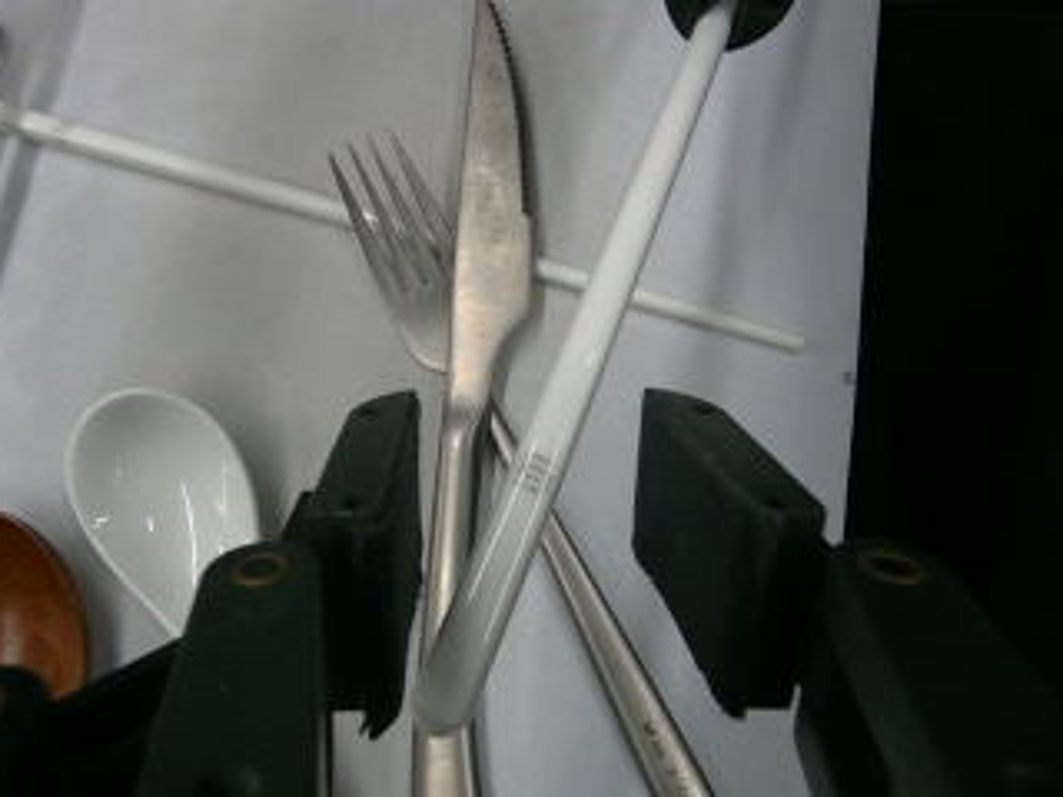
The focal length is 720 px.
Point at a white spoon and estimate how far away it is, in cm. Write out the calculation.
Location: (157, 489)
Edge pixels: (101, 554), (224, 431)
Apparent span = √((224 - 101)² + (554 - 431)²) = 174 px
True span ≈ 4.2 cm
Depth = focal length × true span / apparent span = 720 × 4.2 / 174 = 17.4 cm
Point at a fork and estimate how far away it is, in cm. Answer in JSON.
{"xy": [410, 250], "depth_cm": 19.5}
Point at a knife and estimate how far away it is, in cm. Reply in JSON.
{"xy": [489, 250], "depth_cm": 18.6}
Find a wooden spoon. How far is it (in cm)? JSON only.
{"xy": [1, 599], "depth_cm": 17.1}
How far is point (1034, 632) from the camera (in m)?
0.188
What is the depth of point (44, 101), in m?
0.220
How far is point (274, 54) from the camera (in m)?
0.215
